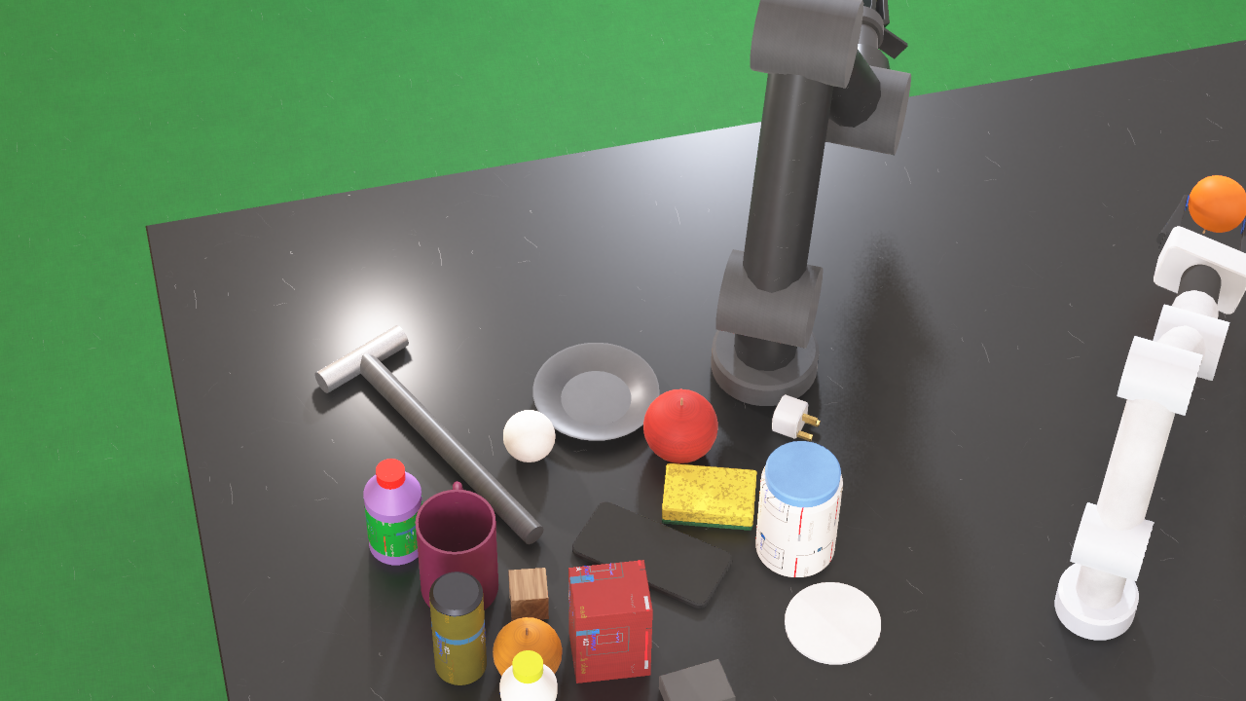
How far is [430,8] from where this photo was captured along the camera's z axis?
418.9 cm

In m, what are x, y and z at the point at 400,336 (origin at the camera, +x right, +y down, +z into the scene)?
(-0.250, -0.016, 2.890)

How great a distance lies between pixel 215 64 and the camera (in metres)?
4.099

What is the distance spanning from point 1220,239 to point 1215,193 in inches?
6.20

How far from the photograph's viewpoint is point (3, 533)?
3.504m

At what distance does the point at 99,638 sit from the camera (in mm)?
3396

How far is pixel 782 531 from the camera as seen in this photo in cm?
265.0

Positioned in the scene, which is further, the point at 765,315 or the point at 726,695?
the point at 765,315

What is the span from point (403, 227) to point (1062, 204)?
78.5 centimetres

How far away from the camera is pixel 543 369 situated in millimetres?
2871

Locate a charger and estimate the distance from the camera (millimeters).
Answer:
[792,418], 2808 millimeters

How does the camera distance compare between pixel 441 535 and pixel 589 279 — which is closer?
pixel 441 535

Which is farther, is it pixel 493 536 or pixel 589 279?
pixel 589 279

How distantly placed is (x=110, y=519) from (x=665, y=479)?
106.9 cm

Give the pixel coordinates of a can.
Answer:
(458, 628)

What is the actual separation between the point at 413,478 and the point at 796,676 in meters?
0.446

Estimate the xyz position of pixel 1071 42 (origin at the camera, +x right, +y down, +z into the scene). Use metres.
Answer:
(0.725, -0.498, 4.153)

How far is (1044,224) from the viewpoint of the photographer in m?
3.044

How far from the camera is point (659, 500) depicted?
9.105 ft
